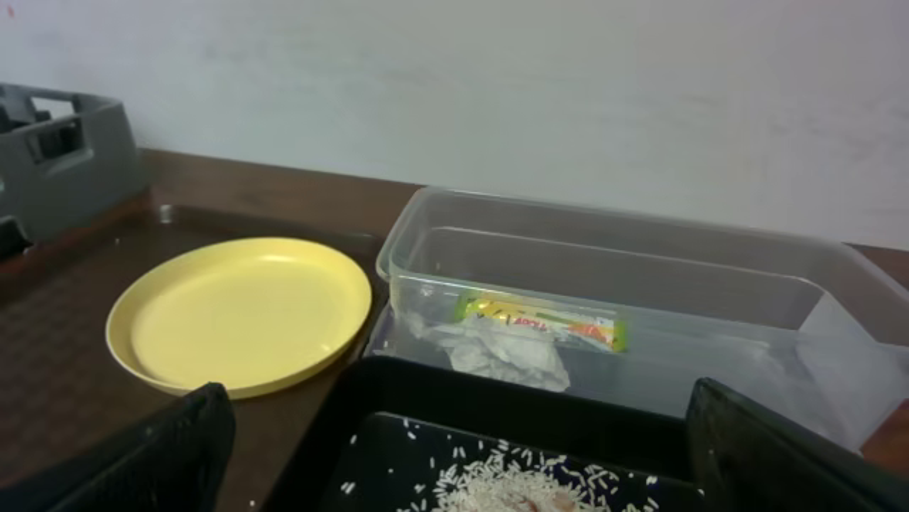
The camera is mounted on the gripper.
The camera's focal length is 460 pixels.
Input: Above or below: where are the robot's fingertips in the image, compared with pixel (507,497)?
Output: above
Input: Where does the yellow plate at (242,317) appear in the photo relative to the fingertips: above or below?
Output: above
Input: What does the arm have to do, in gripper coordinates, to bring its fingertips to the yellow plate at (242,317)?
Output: left: 16.5 centimetres, down: 12.4 centimetres, forward: 23.4 centimetres
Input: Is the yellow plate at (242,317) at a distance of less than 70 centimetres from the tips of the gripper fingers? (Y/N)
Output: Y
